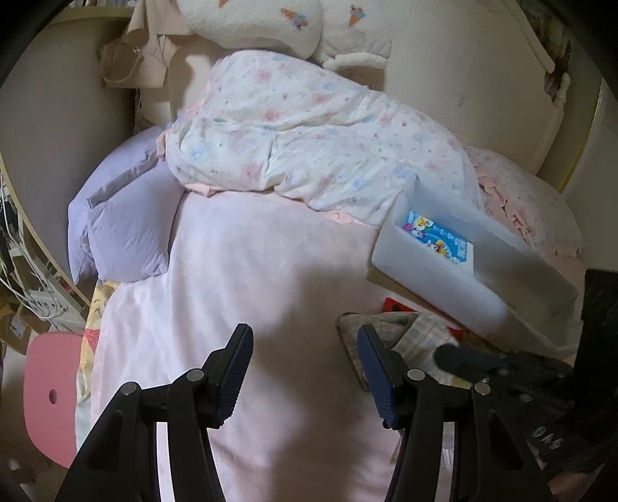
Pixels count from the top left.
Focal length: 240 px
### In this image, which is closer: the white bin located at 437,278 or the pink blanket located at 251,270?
the white bin

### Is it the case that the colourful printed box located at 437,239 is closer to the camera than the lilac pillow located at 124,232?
no

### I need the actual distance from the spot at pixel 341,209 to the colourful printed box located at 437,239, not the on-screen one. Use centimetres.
about 14.2 cm

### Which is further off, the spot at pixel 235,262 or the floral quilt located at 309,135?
the floral quilt located at 309,135

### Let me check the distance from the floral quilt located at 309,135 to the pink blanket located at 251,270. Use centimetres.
about 23.2 cm

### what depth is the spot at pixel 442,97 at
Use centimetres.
about 43.9 cm

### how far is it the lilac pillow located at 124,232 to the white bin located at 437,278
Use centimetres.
about 31.9 cm

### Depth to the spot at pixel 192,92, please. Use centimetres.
about 36.0 cm

